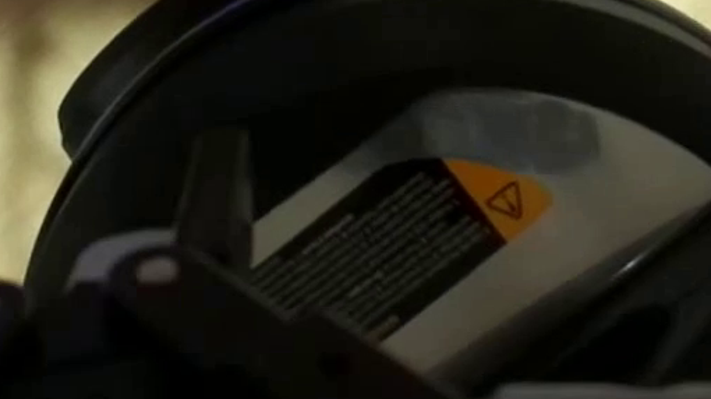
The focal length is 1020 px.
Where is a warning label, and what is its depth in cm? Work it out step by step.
Pixel: (432, 211)
Edge pixels: (359, 185), (444, 292)
Size in the image = sqrt((444 - 359)^2 + (292 - 185)^2) = 137 px
Real size: about 3.5 cm
Depth = focal length * real size / size in the image = 1020 * 3.5 / 137 = 26.1 cm
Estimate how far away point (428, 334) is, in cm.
26.4
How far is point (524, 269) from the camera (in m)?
0.259
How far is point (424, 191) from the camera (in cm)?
25.9
